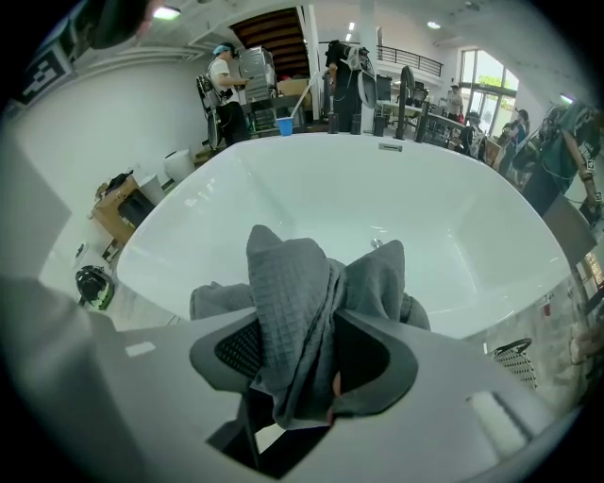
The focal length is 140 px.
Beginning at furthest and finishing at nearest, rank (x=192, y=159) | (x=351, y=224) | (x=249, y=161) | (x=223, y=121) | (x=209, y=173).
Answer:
(x=192, y=159) > (x=223, y=121) > (x=351, y=224) > (x=249, y=161) > (x=209, y=173)

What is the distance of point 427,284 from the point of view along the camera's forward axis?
0.535 meters

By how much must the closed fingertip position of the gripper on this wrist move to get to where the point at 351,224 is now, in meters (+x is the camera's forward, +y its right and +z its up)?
(0.627, 0.254, 0.126)

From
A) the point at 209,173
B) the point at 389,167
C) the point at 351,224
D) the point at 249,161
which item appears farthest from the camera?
the point at 351,224

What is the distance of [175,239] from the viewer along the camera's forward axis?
34.3 centimetres

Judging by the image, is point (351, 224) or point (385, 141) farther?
point (351, 224)

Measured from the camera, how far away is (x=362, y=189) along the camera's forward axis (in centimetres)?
61.8

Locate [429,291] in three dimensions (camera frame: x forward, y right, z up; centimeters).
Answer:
(51.2, 58.1, -24.9)

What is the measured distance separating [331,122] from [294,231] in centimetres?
56.3

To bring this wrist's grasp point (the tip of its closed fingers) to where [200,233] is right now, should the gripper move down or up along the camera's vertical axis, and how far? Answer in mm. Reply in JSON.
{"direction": "up", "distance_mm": 71}

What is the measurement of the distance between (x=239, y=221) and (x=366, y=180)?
593mm

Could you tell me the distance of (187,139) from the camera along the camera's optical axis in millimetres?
2100

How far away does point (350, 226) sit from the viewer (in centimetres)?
73.8

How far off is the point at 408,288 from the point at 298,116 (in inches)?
103.81

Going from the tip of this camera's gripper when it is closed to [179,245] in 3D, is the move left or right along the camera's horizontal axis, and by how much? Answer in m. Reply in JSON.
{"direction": "left", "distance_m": 0.380}

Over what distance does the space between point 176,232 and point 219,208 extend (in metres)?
0.184

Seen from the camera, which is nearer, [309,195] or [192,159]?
[309,195]

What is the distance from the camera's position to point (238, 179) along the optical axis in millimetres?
587

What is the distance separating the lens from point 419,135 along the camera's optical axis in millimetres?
441

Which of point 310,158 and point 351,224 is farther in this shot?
point 351,224

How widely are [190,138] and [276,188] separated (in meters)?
3.347

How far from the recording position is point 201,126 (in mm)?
2306

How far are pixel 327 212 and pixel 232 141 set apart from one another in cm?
160.9

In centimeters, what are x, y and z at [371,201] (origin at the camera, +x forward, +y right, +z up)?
(64.6, 32.3, 18.2)

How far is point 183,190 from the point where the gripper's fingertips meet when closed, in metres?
0.531

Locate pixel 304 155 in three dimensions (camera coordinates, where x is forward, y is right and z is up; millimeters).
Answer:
(570, -4, 367)

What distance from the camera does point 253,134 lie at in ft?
6.544
